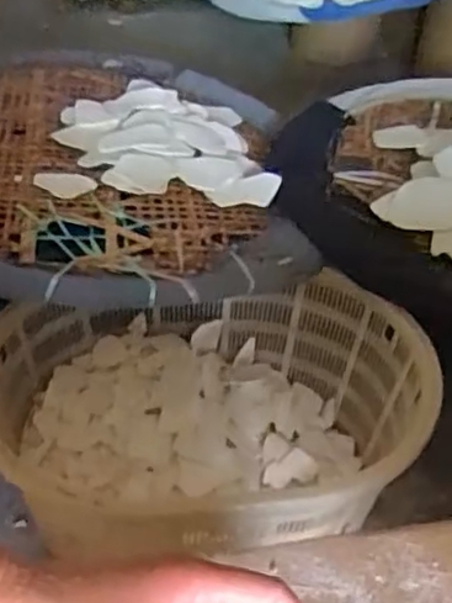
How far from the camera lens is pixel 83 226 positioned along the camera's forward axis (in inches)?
45.01

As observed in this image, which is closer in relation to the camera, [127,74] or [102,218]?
[102,218]

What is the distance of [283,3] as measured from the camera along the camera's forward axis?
7.278 ft

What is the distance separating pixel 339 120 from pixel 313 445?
0.669 meters

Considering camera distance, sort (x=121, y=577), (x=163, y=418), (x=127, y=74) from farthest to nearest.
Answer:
(x=127, y=74), (x=163, y=418), (x=121, y=577)

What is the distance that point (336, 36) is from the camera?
224.2 cm

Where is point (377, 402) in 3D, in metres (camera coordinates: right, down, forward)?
(0.233, 0.155, 1.176)

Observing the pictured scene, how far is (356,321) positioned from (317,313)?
65 mm

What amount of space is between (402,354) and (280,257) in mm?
216

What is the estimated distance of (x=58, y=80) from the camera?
1.579m

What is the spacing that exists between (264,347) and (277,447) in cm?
18.3

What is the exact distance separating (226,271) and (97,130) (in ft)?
1.583

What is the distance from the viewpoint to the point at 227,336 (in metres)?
1.207

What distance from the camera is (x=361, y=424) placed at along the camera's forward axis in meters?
1.213

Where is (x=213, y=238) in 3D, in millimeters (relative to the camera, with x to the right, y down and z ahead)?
(-19, -95, 1152)

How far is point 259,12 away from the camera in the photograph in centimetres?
231.5

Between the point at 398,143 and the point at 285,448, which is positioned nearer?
the point at 285,448

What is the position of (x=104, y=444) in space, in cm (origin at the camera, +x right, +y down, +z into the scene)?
(-16.4, 19.1, 102.2)

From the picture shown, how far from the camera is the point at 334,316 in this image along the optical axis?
1.144 metres

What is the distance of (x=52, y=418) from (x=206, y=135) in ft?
2.049

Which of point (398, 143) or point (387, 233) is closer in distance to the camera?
point (387, 233)

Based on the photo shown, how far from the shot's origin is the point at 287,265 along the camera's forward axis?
1.077 metres

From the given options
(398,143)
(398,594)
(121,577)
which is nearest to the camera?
(121,577)
